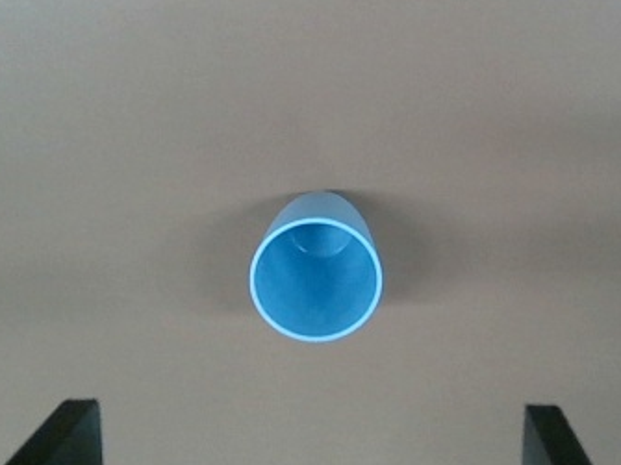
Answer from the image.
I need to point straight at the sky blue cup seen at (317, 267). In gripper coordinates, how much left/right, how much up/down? 21 millimeters left and 60 millimeters down
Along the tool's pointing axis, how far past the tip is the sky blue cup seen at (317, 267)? Approx. 355 millimeters
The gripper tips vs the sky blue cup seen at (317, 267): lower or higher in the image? Lower
